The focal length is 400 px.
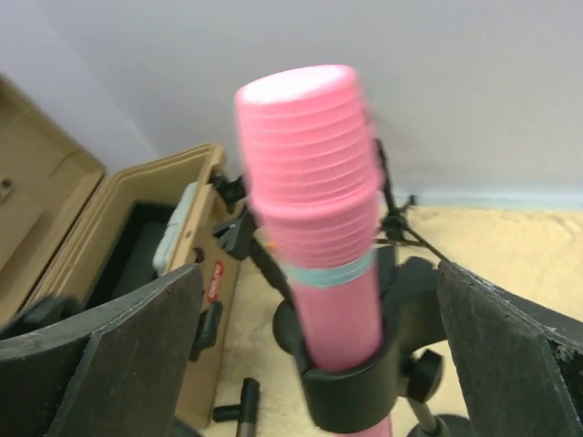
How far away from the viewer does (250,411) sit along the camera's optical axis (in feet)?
1.668

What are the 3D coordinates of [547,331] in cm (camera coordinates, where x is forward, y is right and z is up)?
(7.9, 5.4, -2.4)

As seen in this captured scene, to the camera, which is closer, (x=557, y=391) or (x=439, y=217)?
(x=557, y=391)

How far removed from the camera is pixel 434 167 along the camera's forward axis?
619 mm

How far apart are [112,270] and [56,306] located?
20.74 inches

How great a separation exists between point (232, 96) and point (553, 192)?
1.752ft

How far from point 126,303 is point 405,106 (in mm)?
531

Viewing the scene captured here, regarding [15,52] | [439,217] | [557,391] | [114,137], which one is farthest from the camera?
[114,137]

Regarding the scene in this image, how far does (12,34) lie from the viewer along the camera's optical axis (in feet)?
2.265

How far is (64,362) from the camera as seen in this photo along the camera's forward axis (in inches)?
2.83

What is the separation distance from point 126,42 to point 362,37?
42.1 cm

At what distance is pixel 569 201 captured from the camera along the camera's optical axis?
0.543 m

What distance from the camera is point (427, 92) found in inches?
20.73

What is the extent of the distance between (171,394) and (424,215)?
0.578 m

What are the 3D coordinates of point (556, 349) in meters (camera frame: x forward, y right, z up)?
(0.072, 0.051, -0.025)

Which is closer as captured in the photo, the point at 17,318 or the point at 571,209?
the point at 17,318

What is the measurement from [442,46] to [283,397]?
0.491 m

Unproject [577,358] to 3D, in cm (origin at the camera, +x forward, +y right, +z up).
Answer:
(6.6, 5.1, -2.5)

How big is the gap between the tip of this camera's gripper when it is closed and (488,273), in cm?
45.9

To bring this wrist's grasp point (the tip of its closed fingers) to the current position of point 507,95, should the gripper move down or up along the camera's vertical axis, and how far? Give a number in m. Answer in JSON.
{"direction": "up", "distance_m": 0.185}

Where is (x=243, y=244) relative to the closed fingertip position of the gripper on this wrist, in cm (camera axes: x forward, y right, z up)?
(29.2, -6.1, 0.0)

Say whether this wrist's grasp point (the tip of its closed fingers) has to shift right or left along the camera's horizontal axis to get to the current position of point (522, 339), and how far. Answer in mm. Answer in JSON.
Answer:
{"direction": "right", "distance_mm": 43}

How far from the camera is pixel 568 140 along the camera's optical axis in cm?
49.0

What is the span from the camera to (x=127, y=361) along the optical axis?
94 millimetres

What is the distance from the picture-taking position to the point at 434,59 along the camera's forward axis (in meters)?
0.488

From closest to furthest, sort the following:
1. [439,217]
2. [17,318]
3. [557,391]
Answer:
[557,391], [17,318], [439,217]

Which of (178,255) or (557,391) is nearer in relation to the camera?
(557,391)
